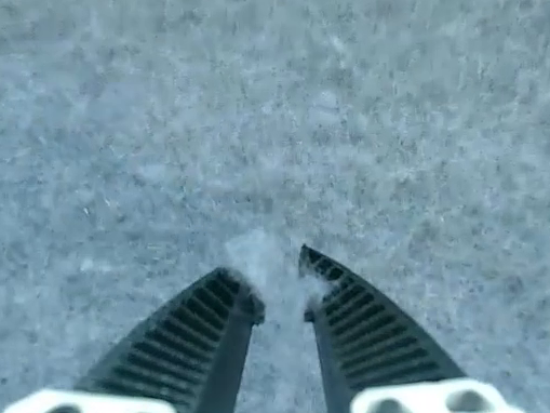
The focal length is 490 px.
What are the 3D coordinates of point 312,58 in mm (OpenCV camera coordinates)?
(13, -53, 172)

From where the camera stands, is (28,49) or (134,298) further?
(28,49)

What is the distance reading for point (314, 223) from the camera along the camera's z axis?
15.8 cm

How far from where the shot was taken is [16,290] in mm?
171

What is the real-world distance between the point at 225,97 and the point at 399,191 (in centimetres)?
7.0

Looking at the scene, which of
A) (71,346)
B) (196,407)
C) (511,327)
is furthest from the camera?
(71,346)

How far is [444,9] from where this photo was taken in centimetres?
16.7

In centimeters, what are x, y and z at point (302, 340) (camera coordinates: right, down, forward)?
(0.8, 4.1, 15.1)

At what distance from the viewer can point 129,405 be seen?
0.077 m

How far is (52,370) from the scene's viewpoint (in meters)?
0.162

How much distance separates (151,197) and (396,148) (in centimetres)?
8.5

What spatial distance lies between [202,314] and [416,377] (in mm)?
47

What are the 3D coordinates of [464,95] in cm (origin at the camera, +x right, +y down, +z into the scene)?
(6.2, -3.7, 16.0)

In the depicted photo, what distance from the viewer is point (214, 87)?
0.578ft

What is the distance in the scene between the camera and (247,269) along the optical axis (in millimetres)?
127

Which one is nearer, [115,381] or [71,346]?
[115,381]

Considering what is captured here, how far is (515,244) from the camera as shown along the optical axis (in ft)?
0.481

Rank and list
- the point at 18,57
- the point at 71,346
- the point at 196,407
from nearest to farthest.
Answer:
the point at 196,407, the point at 71,346, the point at 18,57

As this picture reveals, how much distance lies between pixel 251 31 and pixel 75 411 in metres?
0.142

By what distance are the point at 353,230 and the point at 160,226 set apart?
65 millimetres

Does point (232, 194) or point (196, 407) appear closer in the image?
point (196, 407)

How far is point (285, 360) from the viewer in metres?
0.151

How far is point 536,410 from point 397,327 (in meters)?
0.069
